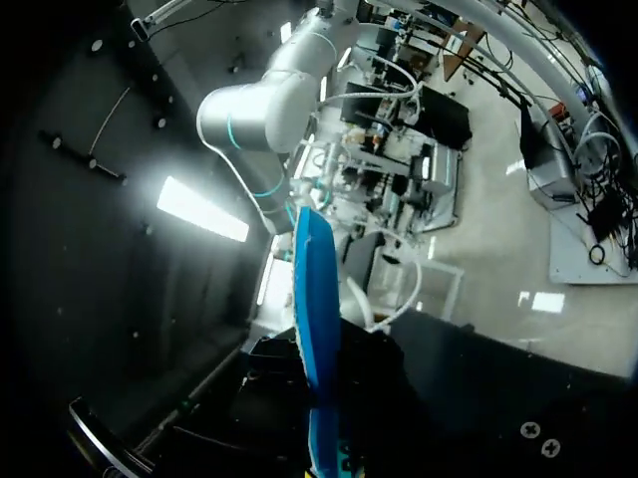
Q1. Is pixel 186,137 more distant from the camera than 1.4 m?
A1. yes

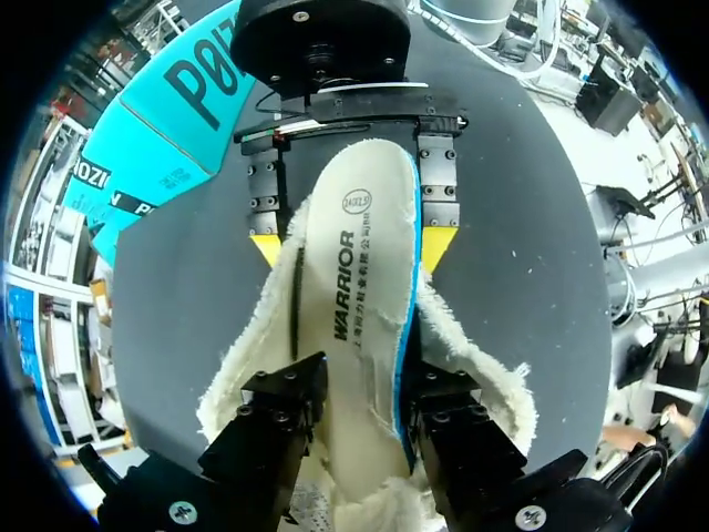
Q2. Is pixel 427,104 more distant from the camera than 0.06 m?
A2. yes

